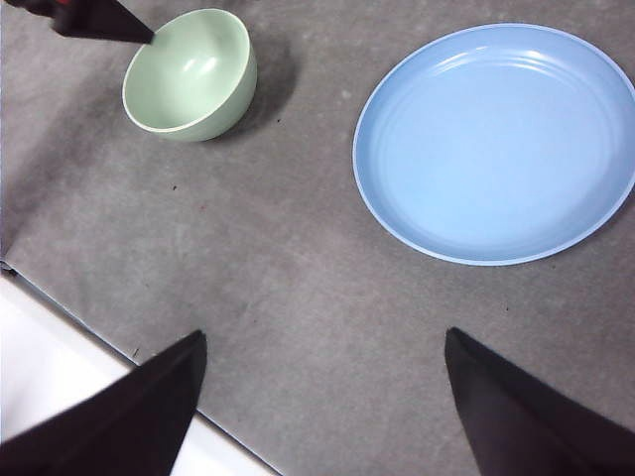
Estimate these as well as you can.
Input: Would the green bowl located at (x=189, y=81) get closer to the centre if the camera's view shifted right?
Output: no
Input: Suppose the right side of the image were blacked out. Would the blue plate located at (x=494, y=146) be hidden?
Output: yes
